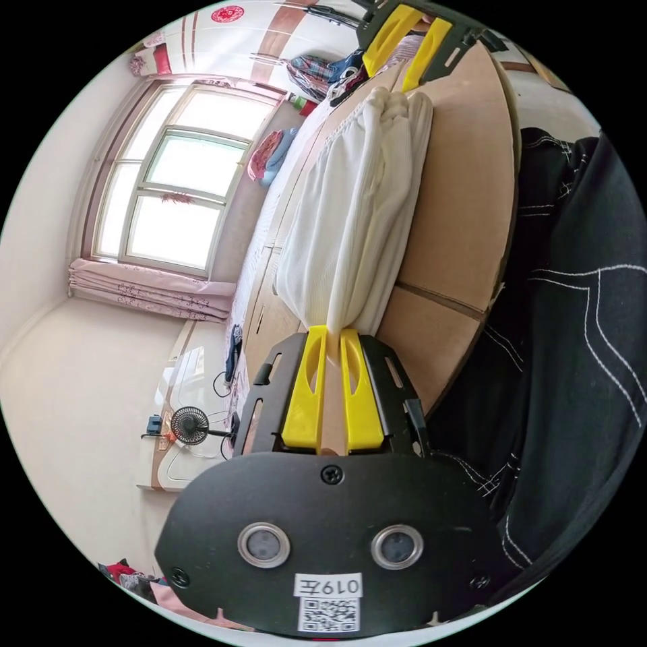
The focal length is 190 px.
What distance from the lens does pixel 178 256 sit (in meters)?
2.73

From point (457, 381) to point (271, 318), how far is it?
0.61 metres

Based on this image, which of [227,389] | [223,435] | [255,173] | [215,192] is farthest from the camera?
[215,192]

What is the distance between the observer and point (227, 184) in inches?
100.62

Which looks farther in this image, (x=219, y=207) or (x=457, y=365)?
(x=219, y=207)

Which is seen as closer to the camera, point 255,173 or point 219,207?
point 255,173

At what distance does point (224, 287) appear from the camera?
10.023 ft

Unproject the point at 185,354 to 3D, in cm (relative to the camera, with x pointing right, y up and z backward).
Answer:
(-199.9, -36.1, -219.3)

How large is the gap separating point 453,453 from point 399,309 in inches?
7.06

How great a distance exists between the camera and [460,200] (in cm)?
14.5

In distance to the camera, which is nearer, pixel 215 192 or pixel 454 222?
pixel 454 222

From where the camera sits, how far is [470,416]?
0.485 feet

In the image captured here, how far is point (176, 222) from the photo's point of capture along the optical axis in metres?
2.44

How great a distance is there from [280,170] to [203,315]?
9.009ft

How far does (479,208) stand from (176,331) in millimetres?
3631

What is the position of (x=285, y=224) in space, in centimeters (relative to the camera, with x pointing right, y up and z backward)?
(-19.4, 48.6, -78.6)

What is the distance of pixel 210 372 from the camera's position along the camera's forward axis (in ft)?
6.90

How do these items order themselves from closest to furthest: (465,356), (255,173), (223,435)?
(465,356)
(223,435)
(255,173)

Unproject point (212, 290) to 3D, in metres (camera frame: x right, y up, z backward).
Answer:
(-2.058, 0.686, -2.985)

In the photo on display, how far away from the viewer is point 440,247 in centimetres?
17.1

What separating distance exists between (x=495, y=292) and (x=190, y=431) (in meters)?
1.46

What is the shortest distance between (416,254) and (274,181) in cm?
276.8

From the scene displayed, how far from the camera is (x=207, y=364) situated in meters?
2.20
